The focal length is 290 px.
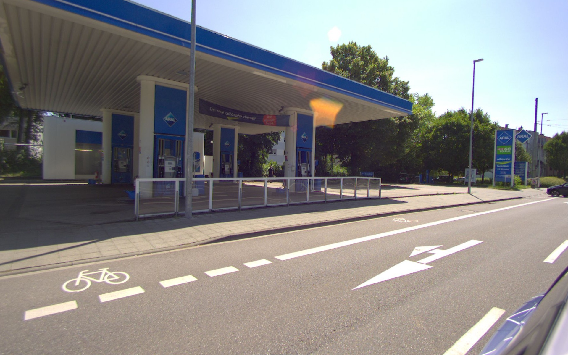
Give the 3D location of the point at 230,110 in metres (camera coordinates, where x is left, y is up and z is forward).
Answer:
(2.35, 2.90, 13.84)

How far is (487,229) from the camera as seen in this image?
27.1 ft

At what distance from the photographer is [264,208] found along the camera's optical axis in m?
10.4

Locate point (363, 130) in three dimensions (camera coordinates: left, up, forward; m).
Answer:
(-8.69, 4.36, 30.66)

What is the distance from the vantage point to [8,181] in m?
19.6

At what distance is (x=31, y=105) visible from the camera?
17800mm

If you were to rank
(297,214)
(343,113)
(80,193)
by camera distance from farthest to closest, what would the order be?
(343,113), (80,193), (297,214)

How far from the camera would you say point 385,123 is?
99.4 ft

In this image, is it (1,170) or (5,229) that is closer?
(5,229)

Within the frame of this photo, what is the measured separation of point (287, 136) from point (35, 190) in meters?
13.4

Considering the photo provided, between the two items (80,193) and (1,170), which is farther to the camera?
(1,170)

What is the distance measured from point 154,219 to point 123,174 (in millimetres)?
12998

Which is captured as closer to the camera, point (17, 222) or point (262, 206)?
point (17, 222)

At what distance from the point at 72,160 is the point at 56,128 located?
2.39 meters

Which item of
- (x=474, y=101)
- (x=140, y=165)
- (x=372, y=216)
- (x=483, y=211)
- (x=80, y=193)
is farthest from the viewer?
(x=474, y=101)

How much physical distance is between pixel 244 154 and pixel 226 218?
90.4 ft

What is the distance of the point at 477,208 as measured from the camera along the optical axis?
552 inches

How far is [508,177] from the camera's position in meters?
35.2

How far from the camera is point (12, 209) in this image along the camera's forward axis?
9129 millimetres

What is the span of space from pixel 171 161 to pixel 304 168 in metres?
7.55

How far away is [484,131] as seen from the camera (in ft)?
133

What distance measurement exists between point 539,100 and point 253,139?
3566cm

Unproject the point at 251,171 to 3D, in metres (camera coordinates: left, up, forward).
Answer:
(3.71, 0.34, 38.02)
